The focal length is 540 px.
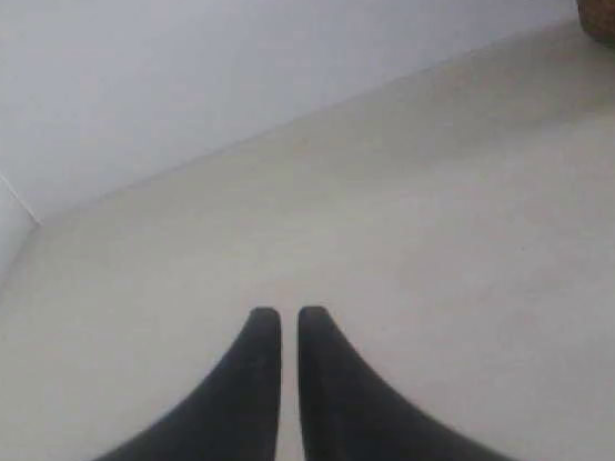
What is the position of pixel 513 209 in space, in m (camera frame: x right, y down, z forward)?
(0.152, -0.016, 0.411)

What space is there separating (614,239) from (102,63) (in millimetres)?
564

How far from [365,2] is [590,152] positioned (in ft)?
1.00

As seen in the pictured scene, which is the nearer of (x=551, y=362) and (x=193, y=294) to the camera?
(x=551, y=362)

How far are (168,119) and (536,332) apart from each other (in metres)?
0.52

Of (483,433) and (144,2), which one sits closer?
(483,433)

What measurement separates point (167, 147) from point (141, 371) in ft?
1.19

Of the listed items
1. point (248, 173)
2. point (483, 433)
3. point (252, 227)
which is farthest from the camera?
point (248, 173)

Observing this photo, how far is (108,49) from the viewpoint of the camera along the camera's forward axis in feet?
2.08

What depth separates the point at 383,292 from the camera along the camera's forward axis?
39.5cm

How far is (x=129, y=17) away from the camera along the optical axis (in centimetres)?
61.3

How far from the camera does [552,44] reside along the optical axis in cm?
58.5

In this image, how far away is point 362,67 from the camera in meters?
0.65

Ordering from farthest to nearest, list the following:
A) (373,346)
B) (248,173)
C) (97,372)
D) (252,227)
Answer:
(248,173)
(252,227)
(97,372)
(373,346)

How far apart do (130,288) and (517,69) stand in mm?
451

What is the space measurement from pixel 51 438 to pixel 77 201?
41.6cm

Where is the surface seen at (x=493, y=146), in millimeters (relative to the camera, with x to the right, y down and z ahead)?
(162, -74, 484)

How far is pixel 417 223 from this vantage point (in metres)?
0.44

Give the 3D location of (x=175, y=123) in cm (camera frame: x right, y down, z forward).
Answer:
(-16.9, -13.7, 69.4)

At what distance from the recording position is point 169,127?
69.6cm

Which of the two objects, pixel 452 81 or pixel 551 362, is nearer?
pixel 551 362

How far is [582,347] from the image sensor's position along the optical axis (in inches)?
12.08

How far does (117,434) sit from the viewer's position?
389 millimetres
